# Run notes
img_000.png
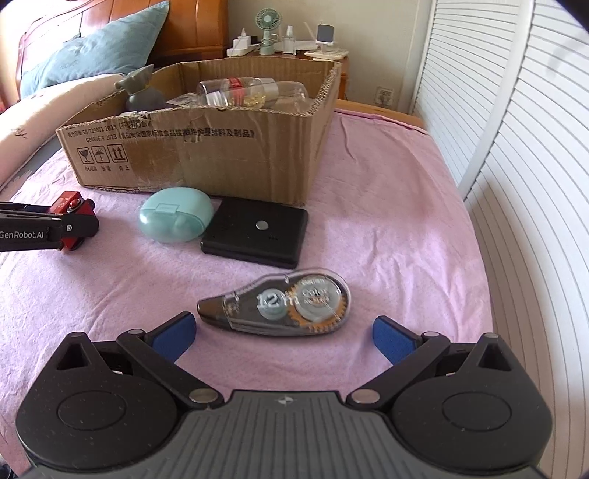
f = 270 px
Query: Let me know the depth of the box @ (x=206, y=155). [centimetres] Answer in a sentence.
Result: It's about 18.1 cm away.
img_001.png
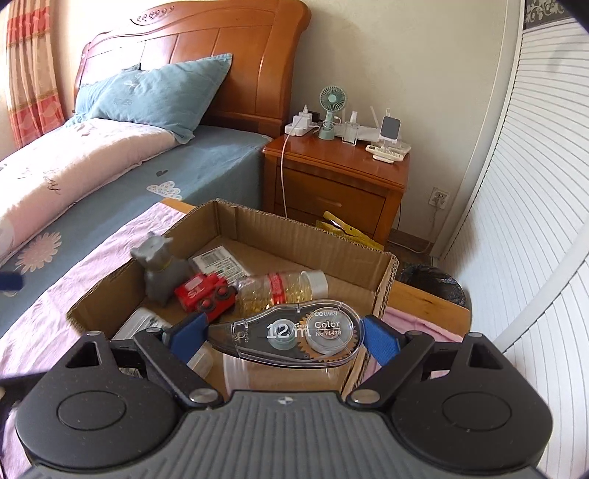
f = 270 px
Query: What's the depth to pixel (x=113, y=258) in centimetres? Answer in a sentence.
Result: Pixel (x=113, y=258) sits about 35.8 cm away.
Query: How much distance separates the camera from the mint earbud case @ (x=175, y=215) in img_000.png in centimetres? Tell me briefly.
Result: Roughly 17.8 cm from the viewpoint.
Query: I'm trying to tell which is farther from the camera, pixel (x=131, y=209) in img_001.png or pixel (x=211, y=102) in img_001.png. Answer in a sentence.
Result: Pixel (x=211, y=102) in img_001.png lies farther out.
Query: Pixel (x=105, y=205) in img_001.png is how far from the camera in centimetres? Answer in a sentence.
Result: It's about 59.9 cm away.
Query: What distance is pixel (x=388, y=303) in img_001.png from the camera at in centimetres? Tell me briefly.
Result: Roughly 33.3 cm from the viewpoint.
